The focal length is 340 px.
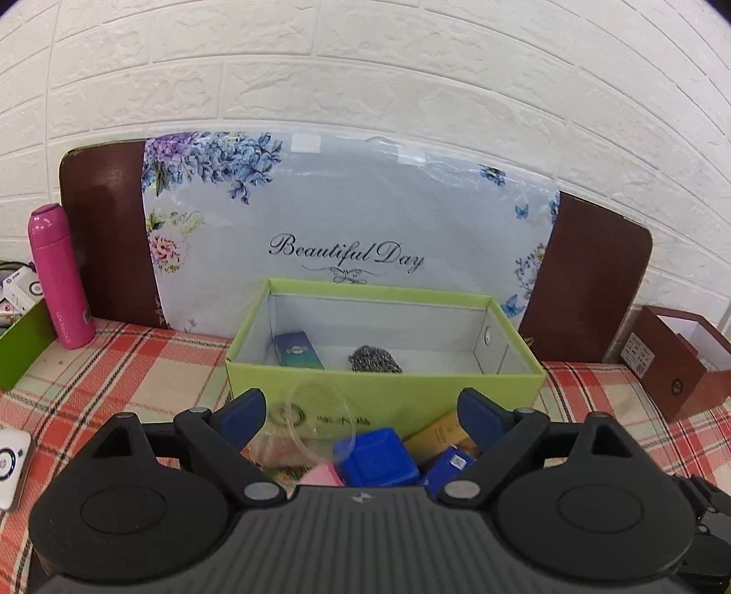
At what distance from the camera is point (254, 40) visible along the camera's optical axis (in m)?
0.261

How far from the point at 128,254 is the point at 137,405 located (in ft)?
0.637

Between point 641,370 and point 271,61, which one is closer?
point 271,61

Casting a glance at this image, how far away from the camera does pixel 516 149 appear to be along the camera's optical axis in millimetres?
330

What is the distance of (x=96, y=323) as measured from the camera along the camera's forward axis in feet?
1.321

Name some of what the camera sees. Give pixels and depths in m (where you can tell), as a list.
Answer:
- small dark blue carton (297, 350): 0.393 m
- steel scourer (375, 359)
- blue box (377, 457): 0.243 m
- pink bottle (57, 279)
- yellow carton (439, 434): 0.275 m
- clear plastic cup (315, 423)

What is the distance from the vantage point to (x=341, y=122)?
317 millimetres

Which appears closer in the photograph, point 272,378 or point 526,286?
point 272,378

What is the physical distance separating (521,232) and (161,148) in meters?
0.423

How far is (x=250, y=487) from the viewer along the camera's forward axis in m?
0.060

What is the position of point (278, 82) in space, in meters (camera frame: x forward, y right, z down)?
(0.290, -0.086, -0.236)

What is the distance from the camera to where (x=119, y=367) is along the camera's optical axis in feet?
1.104

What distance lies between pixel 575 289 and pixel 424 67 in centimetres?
34.4

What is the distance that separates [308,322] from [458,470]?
0.255 m

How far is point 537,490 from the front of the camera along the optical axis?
54 mm

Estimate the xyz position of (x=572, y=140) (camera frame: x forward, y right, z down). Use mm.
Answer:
(318, 259, -207)

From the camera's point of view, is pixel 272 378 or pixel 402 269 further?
pixel 402 269

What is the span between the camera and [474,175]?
0.327m
